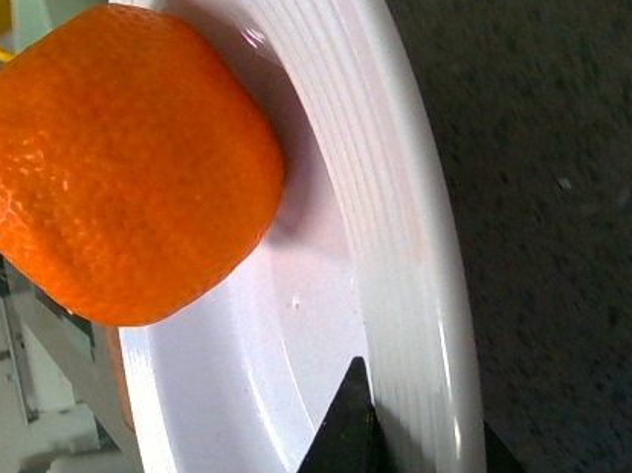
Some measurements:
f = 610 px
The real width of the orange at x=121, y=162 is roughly 6.5 cm.
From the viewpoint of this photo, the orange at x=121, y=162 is 12.4 cm away.
